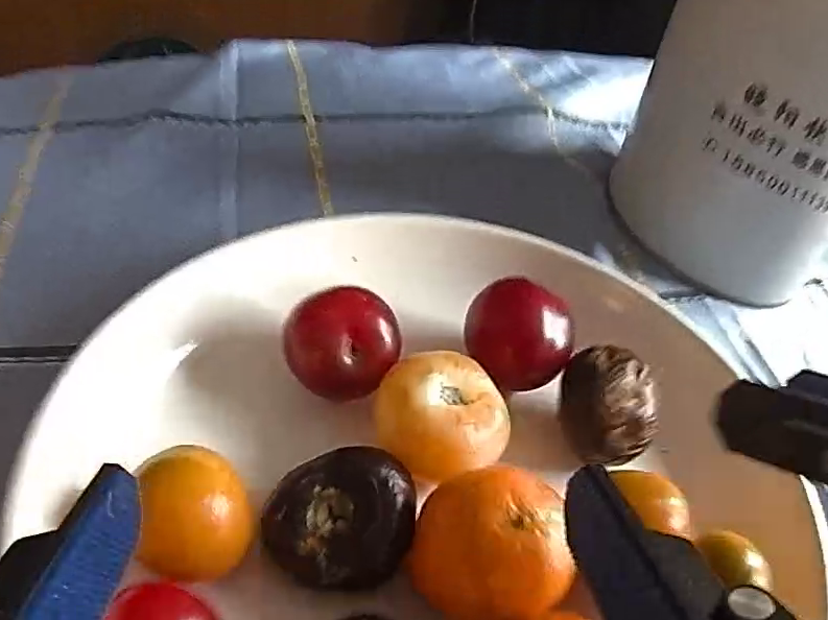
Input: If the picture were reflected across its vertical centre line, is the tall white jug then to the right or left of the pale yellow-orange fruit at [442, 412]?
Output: left
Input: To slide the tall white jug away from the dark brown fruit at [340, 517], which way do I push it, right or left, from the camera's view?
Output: right
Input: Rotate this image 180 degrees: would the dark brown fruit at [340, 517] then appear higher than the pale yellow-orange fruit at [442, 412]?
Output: yes
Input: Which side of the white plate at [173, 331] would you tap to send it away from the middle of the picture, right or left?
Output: right
